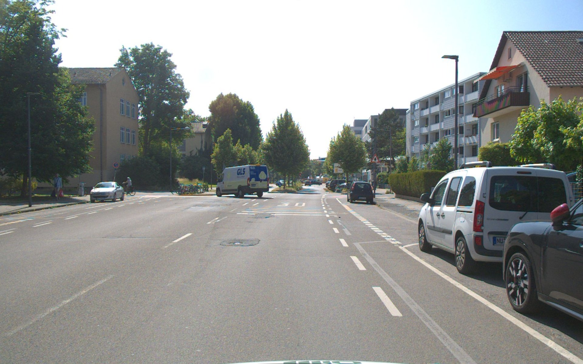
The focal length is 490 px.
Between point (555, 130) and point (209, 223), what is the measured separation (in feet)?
37.8

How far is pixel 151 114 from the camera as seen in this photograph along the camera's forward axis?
7474cm

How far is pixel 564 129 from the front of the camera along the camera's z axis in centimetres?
1373

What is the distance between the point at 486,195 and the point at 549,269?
2.64 meters

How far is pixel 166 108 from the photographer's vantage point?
7171 cm

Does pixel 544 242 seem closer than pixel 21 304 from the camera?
Yes

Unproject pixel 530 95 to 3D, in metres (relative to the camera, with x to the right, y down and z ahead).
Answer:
(15.52, -5.29, 32.47)

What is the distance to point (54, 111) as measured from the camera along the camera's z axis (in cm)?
3471

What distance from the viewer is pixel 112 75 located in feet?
208

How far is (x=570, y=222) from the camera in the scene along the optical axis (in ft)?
16.9

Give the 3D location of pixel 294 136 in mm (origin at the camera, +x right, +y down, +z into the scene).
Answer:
(-290, -5202, 62239)

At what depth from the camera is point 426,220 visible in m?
10.8

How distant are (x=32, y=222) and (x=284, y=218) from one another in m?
9.24

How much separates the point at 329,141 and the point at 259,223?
4526 cm

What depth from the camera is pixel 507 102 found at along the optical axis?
33012 millimetres

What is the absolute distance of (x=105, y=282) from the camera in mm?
7271

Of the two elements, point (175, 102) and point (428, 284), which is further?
point (175, 102)

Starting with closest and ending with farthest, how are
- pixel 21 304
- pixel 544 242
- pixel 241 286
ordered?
pixel 544 242, pixel 21 304, pixel 241 286

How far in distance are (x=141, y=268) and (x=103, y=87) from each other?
5783 cm

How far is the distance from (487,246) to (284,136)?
54115 mm

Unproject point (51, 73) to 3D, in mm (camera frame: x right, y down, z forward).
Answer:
(-18013, -7407, 36079)

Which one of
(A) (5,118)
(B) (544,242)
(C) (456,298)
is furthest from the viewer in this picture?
(A) (5,118)

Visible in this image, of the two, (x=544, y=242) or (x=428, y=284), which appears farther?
(x=428, y=284)
